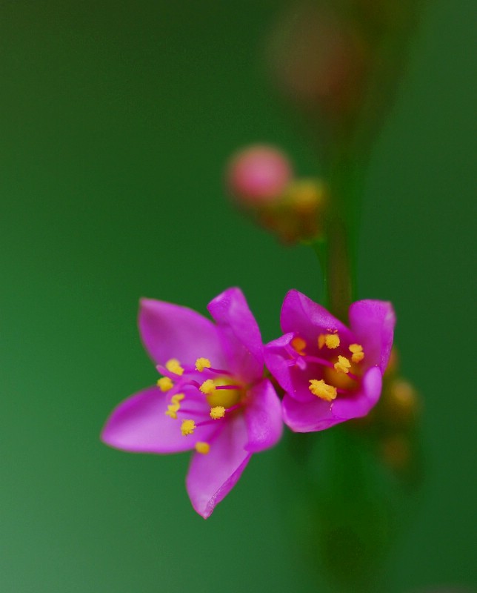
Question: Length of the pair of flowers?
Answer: 1.7 cm

